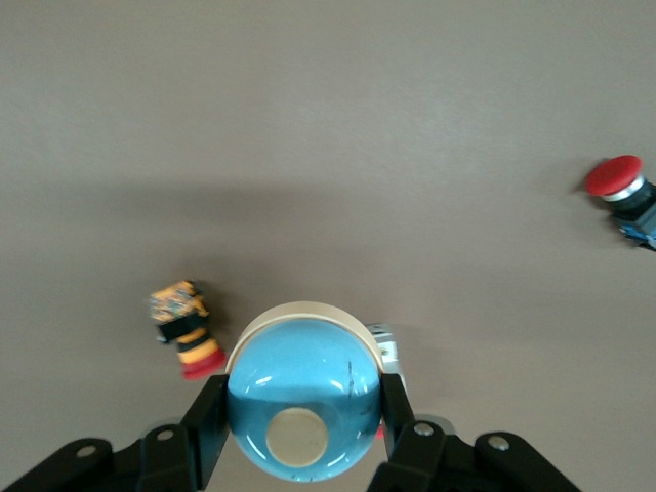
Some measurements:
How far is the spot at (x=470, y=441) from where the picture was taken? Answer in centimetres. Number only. 37.0
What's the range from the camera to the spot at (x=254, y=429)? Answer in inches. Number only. 5.2
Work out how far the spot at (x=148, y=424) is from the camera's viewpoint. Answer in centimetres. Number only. 36.7
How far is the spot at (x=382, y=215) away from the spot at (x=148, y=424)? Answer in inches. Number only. 11.4
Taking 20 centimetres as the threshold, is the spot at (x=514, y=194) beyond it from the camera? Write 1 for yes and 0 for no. 1
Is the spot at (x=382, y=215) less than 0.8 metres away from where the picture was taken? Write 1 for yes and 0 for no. 1
